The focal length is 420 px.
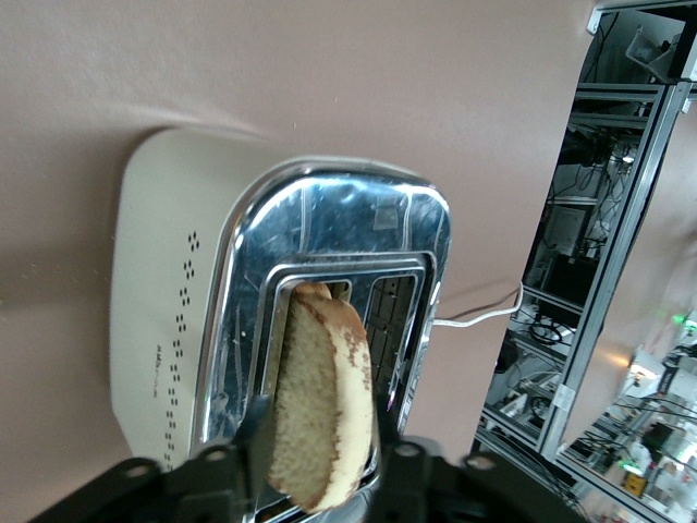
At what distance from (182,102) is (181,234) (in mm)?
152

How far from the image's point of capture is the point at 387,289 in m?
0.251

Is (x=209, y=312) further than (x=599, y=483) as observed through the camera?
No

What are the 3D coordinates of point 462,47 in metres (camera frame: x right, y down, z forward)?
(0.124, -0.242, 0.469)

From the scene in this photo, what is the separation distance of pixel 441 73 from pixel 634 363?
68.78 inches

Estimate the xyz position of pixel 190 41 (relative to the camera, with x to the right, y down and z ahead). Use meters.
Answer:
(-0.112, -0.154, 0.290)

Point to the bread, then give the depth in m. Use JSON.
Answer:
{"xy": [317, 398], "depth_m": 0.182}

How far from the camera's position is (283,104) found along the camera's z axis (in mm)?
350

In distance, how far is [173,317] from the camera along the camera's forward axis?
0.655 ft

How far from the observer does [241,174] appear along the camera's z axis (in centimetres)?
17.6

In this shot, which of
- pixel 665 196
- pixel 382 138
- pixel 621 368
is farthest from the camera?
pixel 621 368

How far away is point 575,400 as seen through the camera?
1.317 m

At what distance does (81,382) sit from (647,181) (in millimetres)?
1314

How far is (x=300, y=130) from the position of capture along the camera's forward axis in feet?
1.209

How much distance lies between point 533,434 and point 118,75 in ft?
5.304

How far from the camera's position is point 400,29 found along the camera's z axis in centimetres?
40.5

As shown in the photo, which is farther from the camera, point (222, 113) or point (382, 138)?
point (382, 138)

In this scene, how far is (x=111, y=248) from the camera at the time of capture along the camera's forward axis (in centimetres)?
29.9
